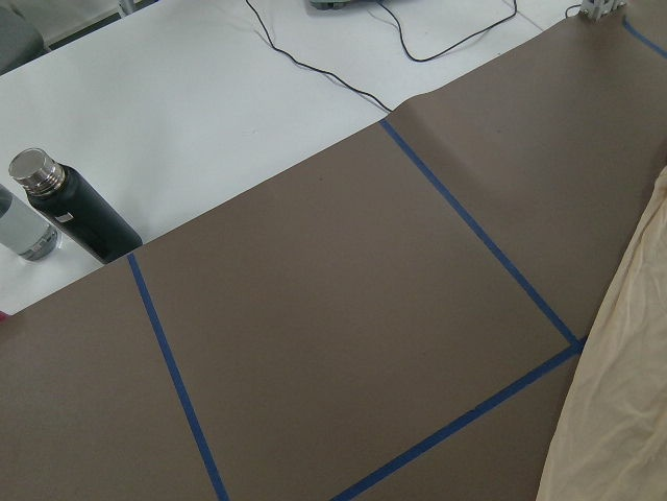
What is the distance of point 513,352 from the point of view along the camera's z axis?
52.7 centimetres

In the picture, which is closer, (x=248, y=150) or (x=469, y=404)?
(x=469, y=404)

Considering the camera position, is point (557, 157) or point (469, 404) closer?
point (469, 404)

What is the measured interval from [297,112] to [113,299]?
461mm

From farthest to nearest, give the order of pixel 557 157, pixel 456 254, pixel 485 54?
1. pixel 485 54
2. pixel 557 157
3. pixel 456 254

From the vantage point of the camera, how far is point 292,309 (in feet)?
1.92

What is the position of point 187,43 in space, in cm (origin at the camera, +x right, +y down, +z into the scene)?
(-30.7, -43.9, 101.3)

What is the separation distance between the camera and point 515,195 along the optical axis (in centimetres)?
61.9

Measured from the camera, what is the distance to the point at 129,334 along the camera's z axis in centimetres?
59.9

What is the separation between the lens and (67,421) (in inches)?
21.91

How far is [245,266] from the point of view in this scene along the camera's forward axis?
0.62 m

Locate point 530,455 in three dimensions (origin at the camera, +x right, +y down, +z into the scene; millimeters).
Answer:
(194, 199, 477)

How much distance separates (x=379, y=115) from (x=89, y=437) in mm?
652

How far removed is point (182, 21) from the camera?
1051 mm

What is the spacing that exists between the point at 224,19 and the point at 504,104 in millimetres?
656

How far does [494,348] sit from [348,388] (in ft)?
0.54

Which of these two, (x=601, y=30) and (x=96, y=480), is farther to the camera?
(x=601, y=30)

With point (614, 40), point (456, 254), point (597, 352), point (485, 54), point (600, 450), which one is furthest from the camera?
point (485, 54)

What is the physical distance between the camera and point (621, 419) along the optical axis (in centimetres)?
48.0

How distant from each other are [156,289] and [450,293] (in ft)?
1.21

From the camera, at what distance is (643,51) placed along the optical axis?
70.2 cm

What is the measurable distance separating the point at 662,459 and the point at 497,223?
0.29 m

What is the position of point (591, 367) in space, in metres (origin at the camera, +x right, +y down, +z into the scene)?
(0.269, 0.120, 0.506)
